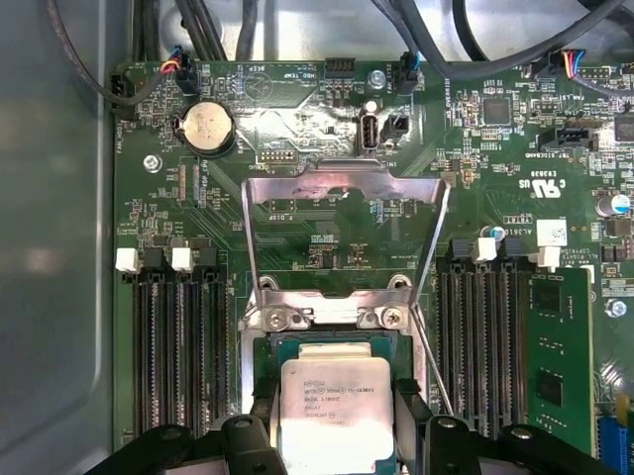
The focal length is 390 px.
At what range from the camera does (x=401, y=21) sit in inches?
5.06

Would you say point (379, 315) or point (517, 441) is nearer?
point (517, 441)

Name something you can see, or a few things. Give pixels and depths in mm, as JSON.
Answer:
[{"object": "cpu cover", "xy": [343, 186], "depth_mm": 162}]

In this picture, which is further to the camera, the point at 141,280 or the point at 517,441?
the point at 141,280

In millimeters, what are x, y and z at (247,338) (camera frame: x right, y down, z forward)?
(-27, 39, 160)

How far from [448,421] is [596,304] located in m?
0.102

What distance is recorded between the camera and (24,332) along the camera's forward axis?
0.113m

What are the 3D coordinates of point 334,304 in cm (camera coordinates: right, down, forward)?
(0.8, 2.5, 15.6)

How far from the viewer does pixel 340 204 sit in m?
0.165

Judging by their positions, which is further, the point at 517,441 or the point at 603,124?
the point at 603,124

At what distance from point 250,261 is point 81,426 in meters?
0.085

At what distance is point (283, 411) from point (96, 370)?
0.074 meters

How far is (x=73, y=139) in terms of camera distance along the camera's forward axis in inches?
5.48

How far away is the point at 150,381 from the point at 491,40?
21.4 centimetres

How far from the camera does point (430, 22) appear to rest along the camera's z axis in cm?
18.3

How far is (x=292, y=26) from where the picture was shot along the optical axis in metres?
0.182

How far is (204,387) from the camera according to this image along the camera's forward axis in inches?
6.25

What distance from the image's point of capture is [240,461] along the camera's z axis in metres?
0.089
